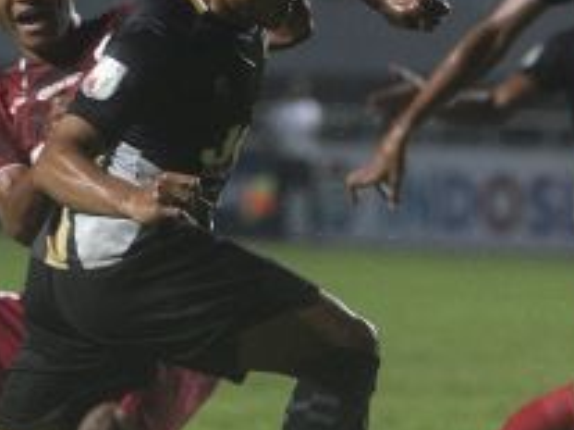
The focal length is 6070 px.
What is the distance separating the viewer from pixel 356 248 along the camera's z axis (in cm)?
6094

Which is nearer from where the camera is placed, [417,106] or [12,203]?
[12,203]

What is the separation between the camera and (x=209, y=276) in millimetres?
13704

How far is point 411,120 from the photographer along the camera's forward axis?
1692 centimetres

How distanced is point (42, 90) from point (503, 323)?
26887 mm

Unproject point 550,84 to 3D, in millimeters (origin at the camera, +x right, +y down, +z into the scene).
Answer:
(953, -472, 21970)

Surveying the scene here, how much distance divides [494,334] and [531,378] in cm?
616

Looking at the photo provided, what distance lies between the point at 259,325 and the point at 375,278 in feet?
122

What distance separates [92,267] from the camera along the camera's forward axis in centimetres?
1368

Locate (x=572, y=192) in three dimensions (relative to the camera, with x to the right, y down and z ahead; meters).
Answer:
(2.82, -0.22, 60.01)

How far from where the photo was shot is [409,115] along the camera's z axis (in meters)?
17.0

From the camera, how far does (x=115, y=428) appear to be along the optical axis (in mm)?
14451

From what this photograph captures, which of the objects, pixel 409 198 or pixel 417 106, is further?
pixel 409 198

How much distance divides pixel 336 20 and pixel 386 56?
155cm

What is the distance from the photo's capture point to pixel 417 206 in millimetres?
61832

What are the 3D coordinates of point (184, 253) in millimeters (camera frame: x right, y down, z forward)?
(-231, 88, 13706)

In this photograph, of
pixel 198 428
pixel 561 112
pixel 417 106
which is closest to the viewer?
pixel 417 106

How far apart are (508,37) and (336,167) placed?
1789 inches

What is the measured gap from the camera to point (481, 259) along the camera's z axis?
58001 millimetres

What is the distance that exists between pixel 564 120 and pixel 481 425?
108ft

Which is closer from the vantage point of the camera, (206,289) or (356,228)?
(206,289)

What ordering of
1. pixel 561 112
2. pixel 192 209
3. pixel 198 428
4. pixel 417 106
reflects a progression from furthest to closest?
pixel 561 112, pixel 198 428, pixel 417 106, pixel 192 209

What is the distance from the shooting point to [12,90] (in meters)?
15.5
